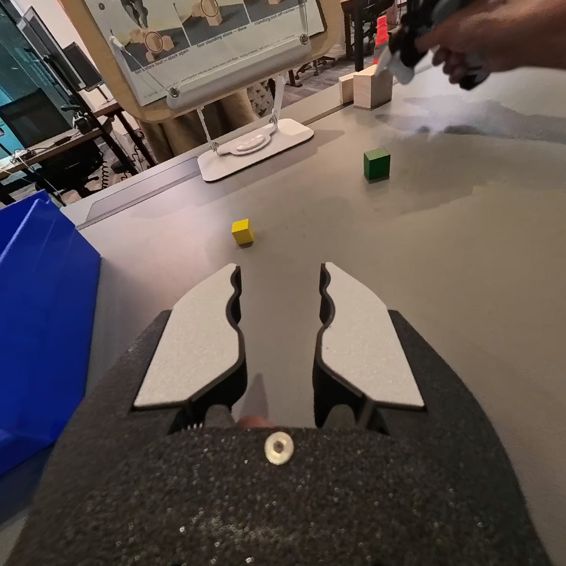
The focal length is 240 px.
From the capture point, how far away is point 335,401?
71mm

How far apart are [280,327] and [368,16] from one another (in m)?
5.26

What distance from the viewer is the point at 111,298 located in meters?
0.29

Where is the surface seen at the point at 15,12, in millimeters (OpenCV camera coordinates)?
(-4087, -4127, 3628)

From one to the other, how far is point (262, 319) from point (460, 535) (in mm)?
180

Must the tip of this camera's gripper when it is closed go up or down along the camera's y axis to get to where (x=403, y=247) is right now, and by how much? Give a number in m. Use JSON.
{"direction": "up", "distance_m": 0.023}

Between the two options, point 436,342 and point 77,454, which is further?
point 436,342

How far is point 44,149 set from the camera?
177.4 centimetres

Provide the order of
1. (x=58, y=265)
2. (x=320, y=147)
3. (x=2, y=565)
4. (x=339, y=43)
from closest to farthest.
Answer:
(x=2, y=565)
(x=58, y=265)
(x=320, y=147)
(x=339, y=43)

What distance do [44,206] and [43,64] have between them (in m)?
6.21

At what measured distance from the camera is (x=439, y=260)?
20.2cm

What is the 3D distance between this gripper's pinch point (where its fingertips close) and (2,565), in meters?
0.25

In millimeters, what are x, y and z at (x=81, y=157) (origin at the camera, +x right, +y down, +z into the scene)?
(-1718, -1073, 2027)

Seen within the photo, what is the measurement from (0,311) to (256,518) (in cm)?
23.3

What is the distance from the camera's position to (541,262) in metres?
0.18

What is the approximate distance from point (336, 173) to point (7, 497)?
1.467ft

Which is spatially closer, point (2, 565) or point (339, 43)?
point (2, 565)

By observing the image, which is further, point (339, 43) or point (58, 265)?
point (339, 43)

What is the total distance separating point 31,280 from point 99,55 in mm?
304

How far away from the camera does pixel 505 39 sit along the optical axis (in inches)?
10.53

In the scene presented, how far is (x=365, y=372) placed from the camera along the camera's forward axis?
0.07 m

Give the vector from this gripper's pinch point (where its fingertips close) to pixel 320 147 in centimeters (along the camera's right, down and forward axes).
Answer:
(6.5, -22.3, 26.3)

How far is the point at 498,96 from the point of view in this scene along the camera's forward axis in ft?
1.15

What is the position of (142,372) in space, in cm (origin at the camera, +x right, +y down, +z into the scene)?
(-4.0, 2.6, 6.8)

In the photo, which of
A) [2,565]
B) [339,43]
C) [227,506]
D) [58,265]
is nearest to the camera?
[227,506]

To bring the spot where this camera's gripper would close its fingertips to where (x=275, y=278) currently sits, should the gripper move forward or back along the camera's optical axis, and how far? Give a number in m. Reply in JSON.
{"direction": "forward", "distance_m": 0.097}

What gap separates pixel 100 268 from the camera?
13.55 inches
